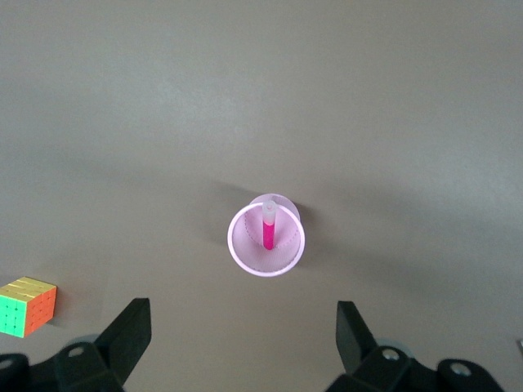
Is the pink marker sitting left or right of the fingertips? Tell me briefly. Looks like right.
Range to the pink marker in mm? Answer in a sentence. Its depth is about 347 millimetres.
